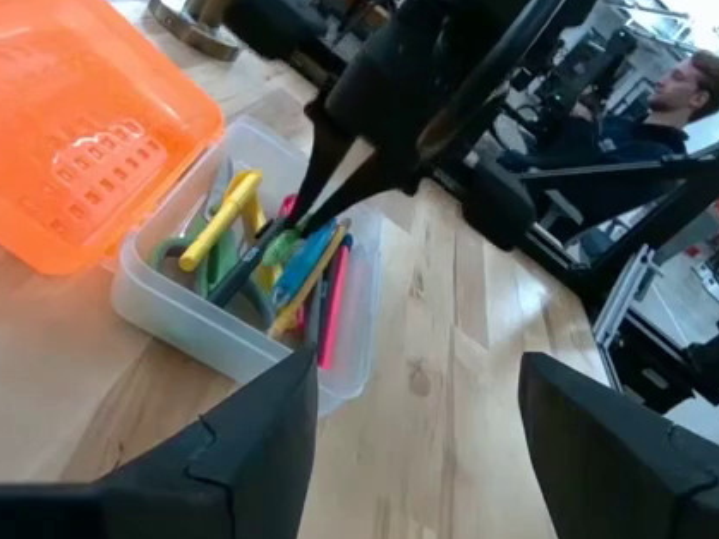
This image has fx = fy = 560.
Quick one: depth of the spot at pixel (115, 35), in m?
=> approximately 0.383 m
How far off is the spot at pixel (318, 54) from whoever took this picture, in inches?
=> approximately 11.4 in
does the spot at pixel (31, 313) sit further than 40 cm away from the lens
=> no
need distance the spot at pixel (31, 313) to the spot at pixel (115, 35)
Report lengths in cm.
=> approximately 23.2 cm
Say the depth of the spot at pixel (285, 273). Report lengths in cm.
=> approximately 33.5 cm
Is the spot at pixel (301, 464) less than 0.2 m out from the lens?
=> yes
